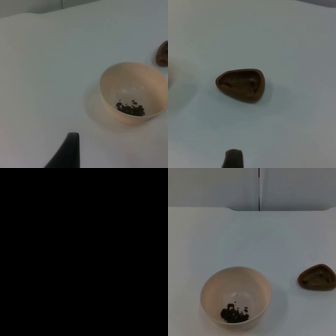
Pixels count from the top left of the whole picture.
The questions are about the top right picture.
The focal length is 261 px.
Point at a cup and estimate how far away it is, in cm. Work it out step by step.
Position in the image: (241, 84)
Edge pixels: (216, 85), (264, 85)
Size in pixels = 264 - 216 = 48 px
Actual size: about 9.2 cm
Distance from the camera = focal length * actual size / size in pixels = 261 * 9.2 / 48 = 50.0 cm
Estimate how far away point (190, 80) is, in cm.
53.9
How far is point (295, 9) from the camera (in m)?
0.695
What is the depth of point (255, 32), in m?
0.637
